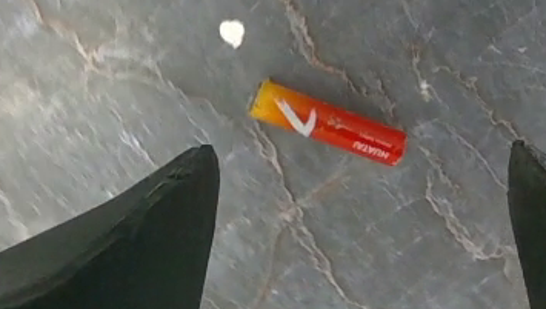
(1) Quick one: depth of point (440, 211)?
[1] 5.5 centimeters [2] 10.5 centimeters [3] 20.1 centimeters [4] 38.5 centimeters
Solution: 3
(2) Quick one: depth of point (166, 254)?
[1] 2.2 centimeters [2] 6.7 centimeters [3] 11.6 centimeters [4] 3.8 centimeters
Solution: 3
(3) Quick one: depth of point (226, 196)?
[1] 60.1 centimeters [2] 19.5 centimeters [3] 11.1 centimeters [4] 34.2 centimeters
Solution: 2
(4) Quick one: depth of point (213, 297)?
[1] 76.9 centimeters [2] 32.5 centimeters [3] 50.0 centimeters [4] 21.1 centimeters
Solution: 4
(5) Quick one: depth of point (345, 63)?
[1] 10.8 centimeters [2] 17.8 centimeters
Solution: 2
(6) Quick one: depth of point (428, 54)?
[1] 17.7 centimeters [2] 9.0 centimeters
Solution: 1
